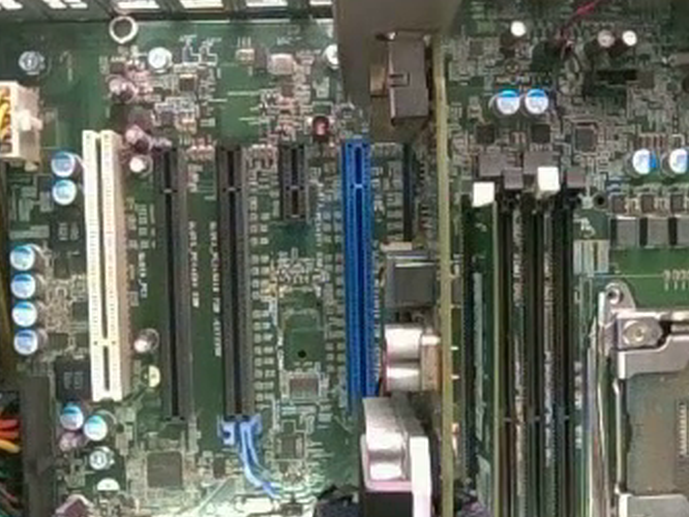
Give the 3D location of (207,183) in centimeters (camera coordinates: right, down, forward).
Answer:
(-4.5, -2.5, 27.2)

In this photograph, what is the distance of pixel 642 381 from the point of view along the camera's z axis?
274 millimetres

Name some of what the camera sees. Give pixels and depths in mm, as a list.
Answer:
- green motherboard (282, 290): 273 mm

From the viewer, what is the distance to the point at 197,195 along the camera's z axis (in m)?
0.272

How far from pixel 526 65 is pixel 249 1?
3.69 inches

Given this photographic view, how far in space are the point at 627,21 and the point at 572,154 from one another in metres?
0.048

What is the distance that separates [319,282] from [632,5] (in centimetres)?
13.9

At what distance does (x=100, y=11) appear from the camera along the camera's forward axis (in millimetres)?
262

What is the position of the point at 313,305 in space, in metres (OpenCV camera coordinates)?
(-0.010, 0.016, 0.274)

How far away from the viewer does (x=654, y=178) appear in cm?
27.5

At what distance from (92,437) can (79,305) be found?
4.4 centimetres

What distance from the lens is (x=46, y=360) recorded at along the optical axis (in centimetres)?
27.0

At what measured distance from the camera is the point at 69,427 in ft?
0.867

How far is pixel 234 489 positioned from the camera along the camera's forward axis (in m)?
0.274

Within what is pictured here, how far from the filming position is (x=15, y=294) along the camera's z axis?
0.263 metres
